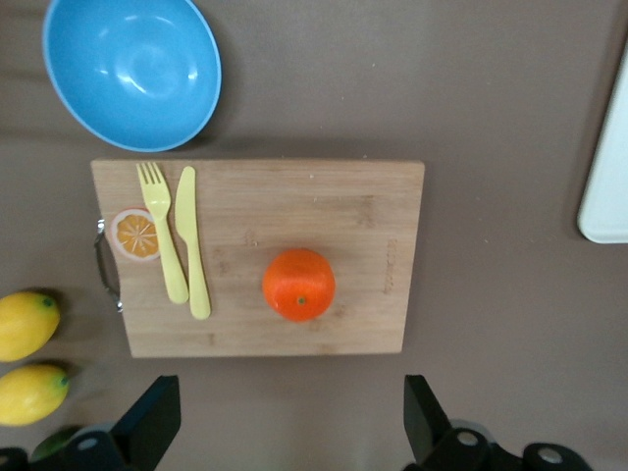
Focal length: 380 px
The distance from the camera to the point at (x=262, y=283) comes out to 39.4 cm.
The picture puts the point at (x=273, y=163) at a depth of 37.8 cm.
Along the camera's viewing axis, the point at (x=375, y=73) is 35.9 cm out.
Measured from the camera, the farther of the point at (x=544, y=386) and the point at (x=279, y=33) is the point at (x=544, y=386).
Along the camera's viewing axis, the point at (x=345, y=404) is 51.6 cm out.
The estimated depth of the point at (x=128, y=403) from the camera is 49.3 cm.
